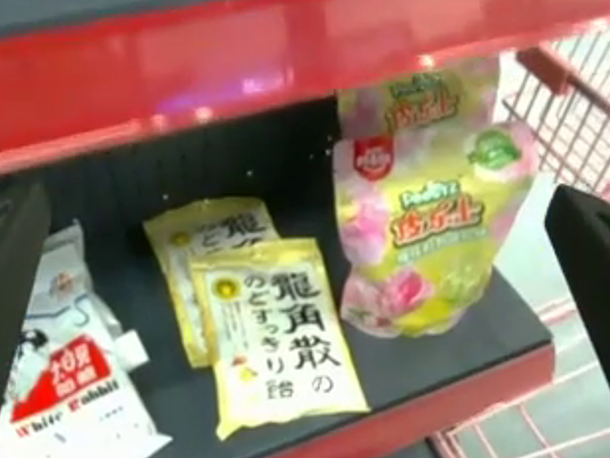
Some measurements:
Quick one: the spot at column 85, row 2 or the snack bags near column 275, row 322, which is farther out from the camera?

snack bags near column 275, row 322

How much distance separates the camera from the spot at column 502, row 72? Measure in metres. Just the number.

0.669

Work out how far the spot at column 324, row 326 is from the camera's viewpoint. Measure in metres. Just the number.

0.600

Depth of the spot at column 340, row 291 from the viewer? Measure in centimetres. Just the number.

64.5

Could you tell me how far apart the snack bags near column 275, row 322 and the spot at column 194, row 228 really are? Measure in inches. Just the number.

5.8

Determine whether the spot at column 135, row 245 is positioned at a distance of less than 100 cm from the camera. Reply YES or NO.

YES

